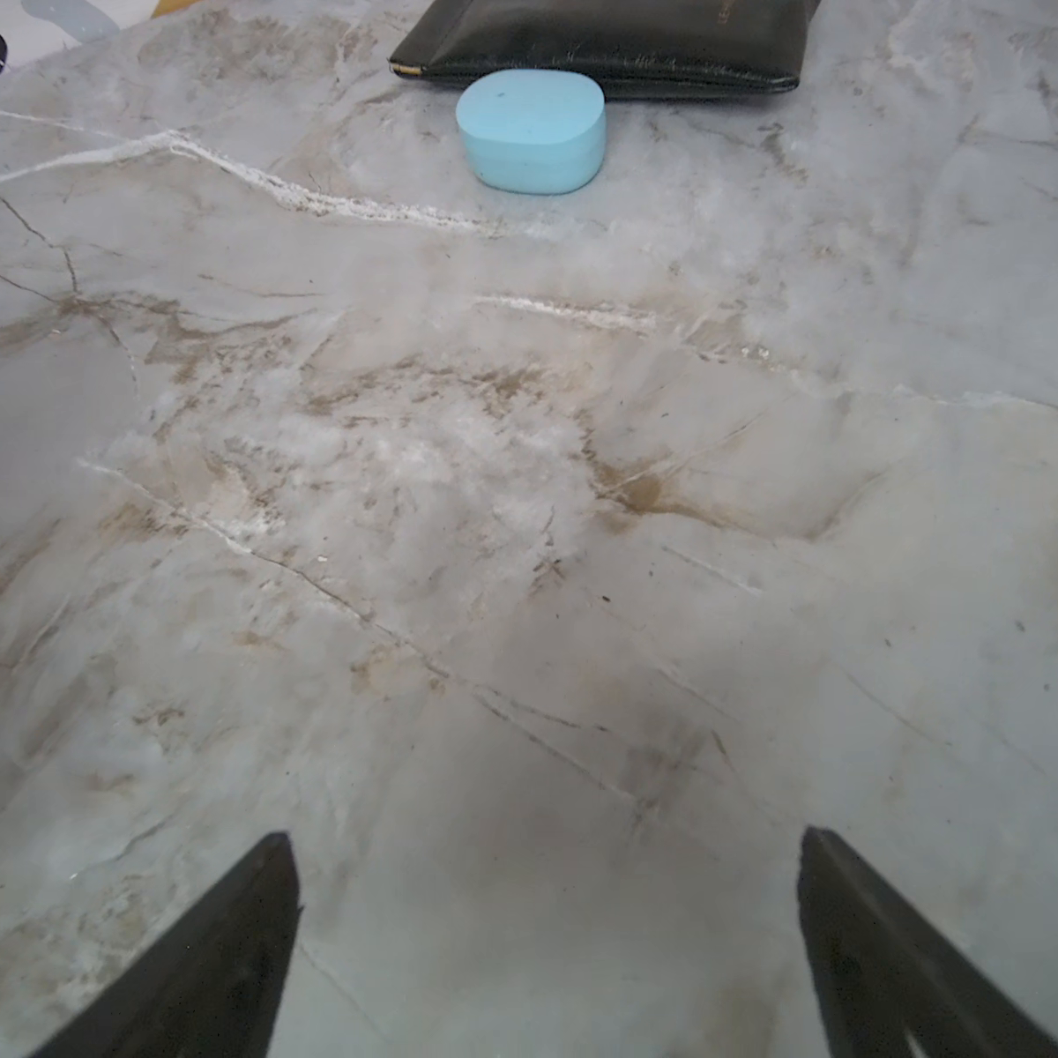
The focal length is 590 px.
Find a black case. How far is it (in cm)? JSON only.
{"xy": [660, 49], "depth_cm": 23.1}
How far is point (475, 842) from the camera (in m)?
0.154
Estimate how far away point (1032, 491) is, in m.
0.171
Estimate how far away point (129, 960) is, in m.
0.154
